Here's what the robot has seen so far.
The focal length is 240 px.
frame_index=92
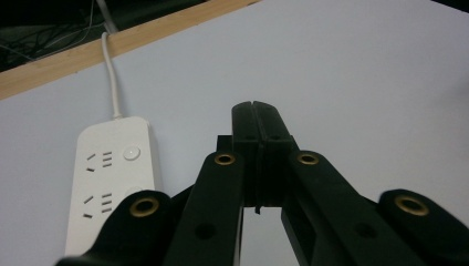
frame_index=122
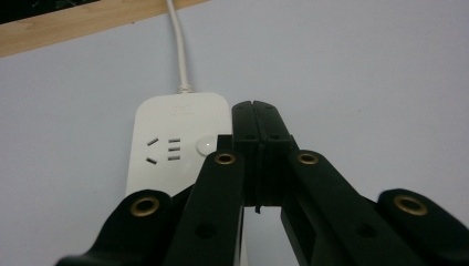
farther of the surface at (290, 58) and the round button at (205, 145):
the surface at (290, 58)
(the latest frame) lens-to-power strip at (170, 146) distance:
0.16 m
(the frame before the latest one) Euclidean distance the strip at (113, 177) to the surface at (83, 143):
0.05 m
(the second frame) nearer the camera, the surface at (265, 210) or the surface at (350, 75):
the surface at (265, 210)
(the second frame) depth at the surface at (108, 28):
0.28 m
